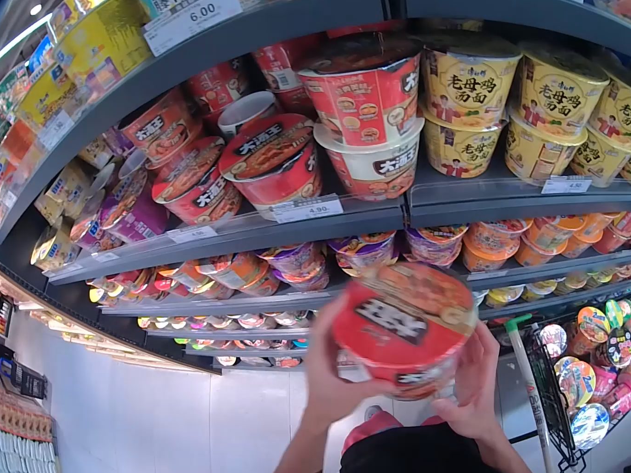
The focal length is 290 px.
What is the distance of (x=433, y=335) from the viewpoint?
22.6 cm

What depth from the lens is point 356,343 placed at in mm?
252

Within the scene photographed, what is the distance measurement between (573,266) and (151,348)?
176.3 centimetres

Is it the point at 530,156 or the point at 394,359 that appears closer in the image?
the point at 394,359

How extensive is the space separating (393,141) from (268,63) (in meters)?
0.29

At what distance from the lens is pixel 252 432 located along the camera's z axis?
1466mm

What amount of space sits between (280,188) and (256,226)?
105 mm

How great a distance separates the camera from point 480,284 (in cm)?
58.6

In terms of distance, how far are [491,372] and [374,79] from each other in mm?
343

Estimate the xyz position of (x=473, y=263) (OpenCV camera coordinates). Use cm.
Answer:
(34.7, 5.6, 56.2)

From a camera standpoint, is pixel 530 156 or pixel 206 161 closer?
pixel 530 156

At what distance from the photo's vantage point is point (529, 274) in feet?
1.87

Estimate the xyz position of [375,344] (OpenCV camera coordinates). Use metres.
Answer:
(0.052, 0.098, 0.242)

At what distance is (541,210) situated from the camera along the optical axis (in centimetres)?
38.7

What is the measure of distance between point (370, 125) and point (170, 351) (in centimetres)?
148.5

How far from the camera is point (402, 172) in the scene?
364 mm

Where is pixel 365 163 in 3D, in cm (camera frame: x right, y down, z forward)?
(5.9, -9.1, 34.1)

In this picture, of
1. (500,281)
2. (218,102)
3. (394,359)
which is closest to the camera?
(394,359)

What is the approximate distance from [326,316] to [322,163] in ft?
0.79

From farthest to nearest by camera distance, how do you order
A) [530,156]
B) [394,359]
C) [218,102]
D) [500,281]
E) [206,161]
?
[500,281], [218,102], [206,161], [530,156], [394,359]

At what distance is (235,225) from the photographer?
0.46 m

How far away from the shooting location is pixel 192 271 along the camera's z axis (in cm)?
62.5

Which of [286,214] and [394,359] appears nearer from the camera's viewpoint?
[394,359]
